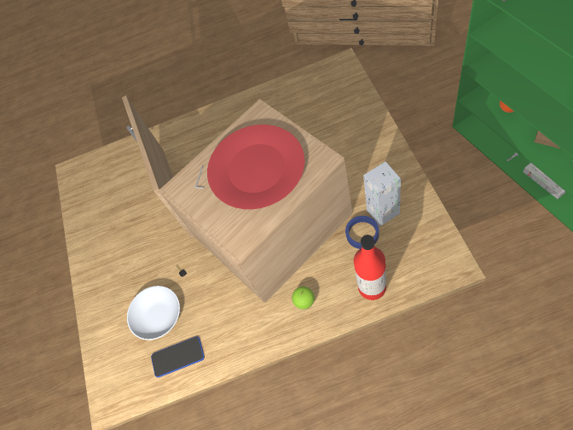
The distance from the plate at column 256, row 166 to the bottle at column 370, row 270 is 0.38 metres.
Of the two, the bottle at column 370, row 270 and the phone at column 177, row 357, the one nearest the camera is the bottle.
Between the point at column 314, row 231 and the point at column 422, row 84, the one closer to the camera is the point at column 314, row 231.
